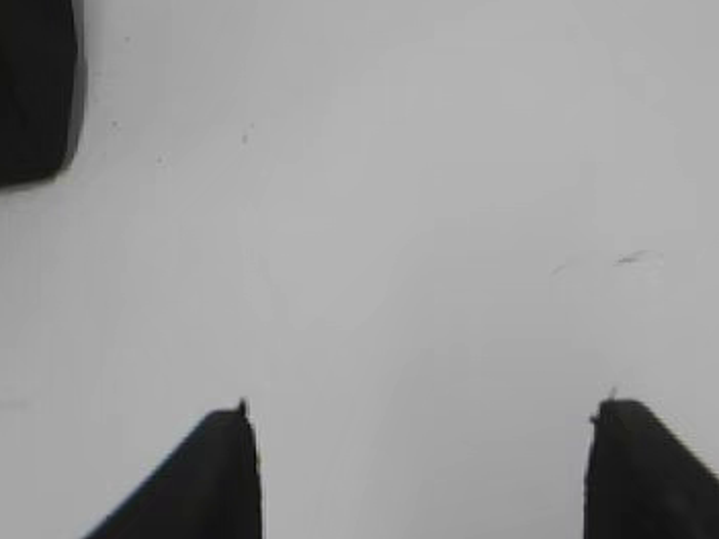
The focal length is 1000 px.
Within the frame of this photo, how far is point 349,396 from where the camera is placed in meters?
0.36

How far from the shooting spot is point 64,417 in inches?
14.15

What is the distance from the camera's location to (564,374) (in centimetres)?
35.5

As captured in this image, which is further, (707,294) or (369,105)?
(369,105)

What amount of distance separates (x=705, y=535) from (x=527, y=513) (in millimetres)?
250

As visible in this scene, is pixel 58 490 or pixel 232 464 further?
pixel 58 490

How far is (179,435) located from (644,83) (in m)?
0.24

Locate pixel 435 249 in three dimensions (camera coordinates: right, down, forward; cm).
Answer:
(2.9, -0.8, 38.9)

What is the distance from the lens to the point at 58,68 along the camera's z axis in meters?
0.42

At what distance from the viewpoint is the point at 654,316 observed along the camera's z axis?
0.37 m

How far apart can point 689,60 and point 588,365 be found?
163 mm

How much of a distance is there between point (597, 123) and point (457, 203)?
2.88 inches

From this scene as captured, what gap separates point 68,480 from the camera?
13.64 inches

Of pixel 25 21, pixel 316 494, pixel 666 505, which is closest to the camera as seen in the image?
pixel 666 505

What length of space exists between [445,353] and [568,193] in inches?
3.50

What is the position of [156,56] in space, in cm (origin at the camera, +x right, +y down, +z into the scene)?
(-8.9, -9.4, 45.5)

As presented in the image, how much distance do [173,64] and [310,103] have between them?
66 mm

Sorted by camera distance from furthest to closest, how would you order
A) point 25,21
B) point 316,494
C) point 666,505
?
1. point 25,21
2. point 316,494
3. point 666,505

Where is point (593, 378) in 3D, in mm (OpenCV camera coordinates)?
(83, 39, 354)

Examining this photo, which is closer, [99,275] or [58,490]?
[58,490]

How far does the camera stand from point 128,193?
16.28 inches

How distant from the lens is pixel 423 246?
1.278ft

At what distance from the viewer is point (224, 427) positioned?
4.40 inches
